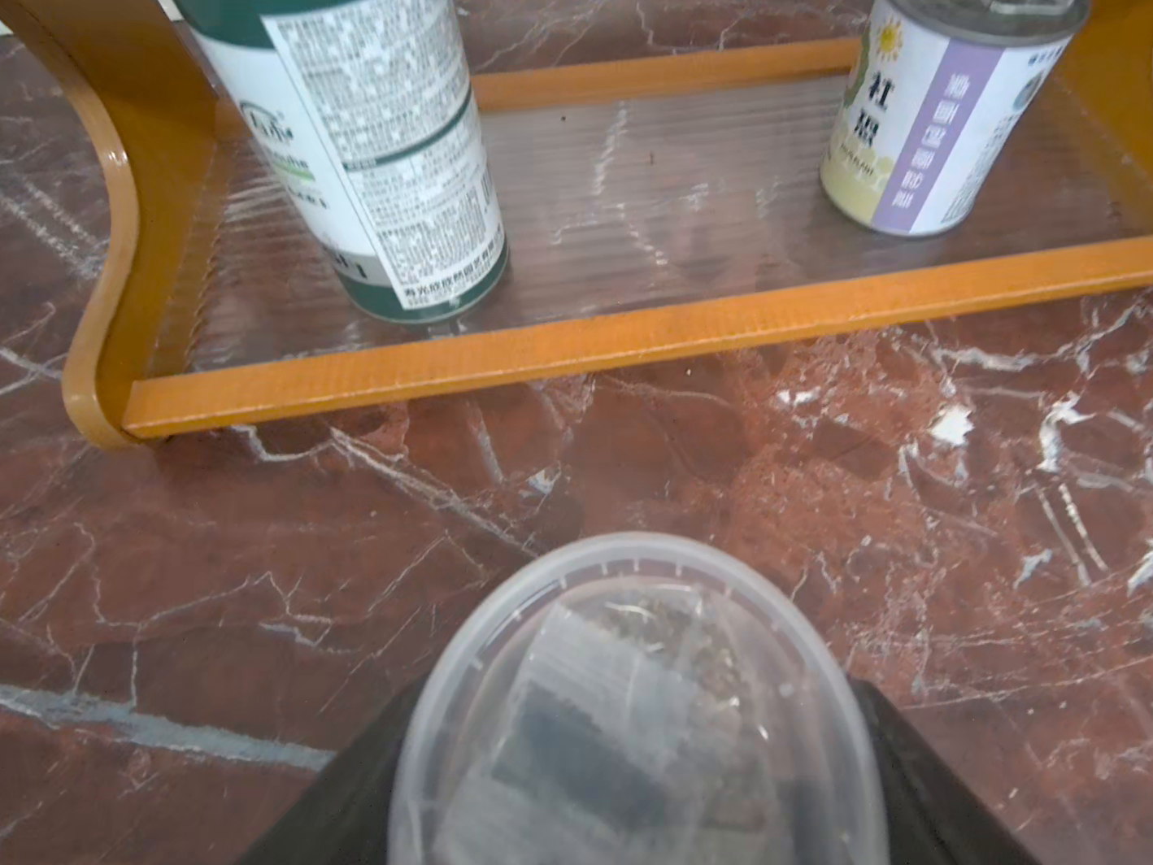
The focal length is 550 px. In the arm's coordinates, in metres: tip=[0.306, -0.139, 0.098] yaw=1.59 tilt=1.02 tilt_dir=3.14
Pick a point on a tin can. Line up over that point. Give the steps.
Tin can: at (981, 11)
Spot straight below the gripper: (634, 710)
Offset right in the picture ~ 0.127 m
Offset up in the picture ~ 0.209 m
Picture right, in the arm's axes = (cos(yaw), sin(yaw)) = (cos(1.59), sin(1.59)) = (-0.019, 1.000)
Picture up, in the arm's axes = (-sin(yaw), cos(yaw)) = (-1.000, -0.019)
Move = offset right * picture right + offset up * picture up = 0.127 * (-0.019, 1.000) + 0.209 * (-1.000, -0.019) = (-0.211, 0.123) m
Target = tip + move = (0.306, -0.139) + (-0.211, 0.123) = (0.095, -0.016) m
Distance to move = sqrt((-0.211)**2 + 0.123**2) = 0.244 m
Lined up already (within 0.02 m)? 0.244 >= 0.02, so no
